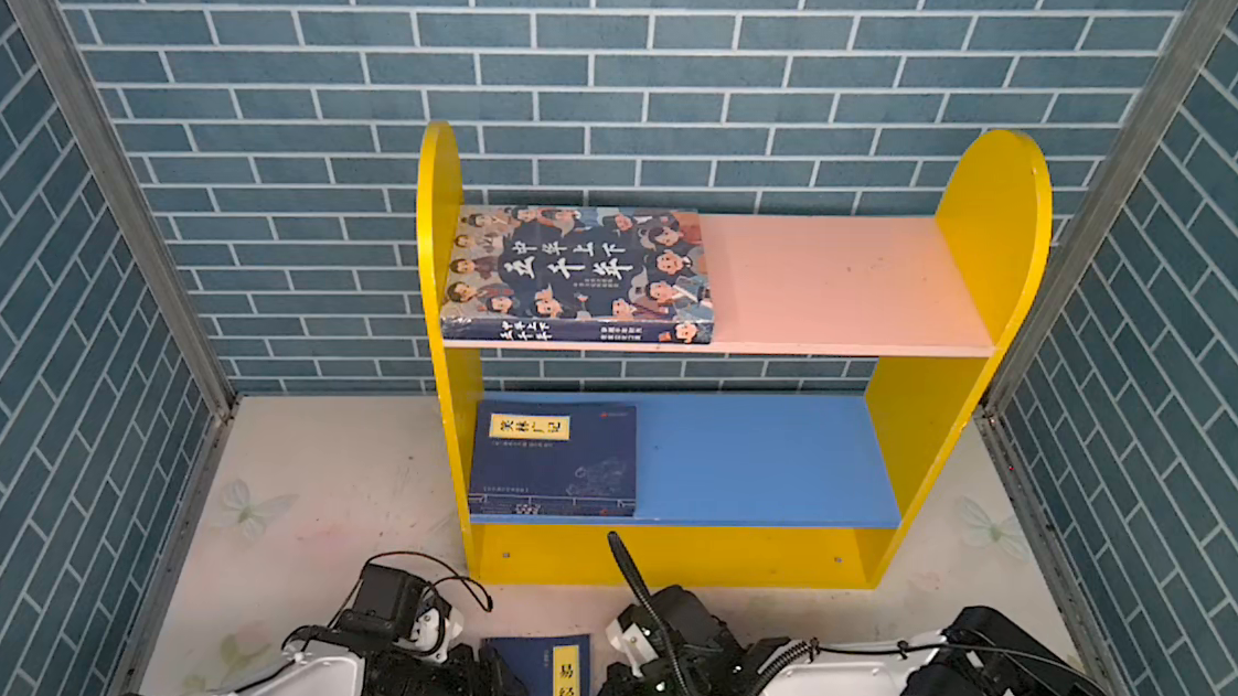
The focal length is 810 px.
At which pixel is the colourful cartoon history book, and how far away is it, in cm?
(518, 274), 73.6 cm
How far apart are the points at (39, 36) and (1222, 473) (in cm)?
131.6
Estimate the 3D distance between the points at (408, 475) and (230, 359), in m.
0.356
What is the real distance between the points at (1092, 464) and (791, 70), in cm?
63.1
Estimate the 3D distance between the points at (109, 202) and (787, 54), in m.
0.826
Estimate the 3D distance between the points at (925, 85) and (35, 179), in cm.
98.1
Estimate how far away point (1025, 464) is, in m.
1.222
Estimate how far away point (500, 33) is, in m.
0.879
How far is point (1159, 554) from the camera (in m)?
0.924
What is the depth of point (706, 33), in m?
0.875
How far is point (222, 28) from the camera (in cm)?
88.0
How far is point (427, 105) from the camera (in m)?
0.940
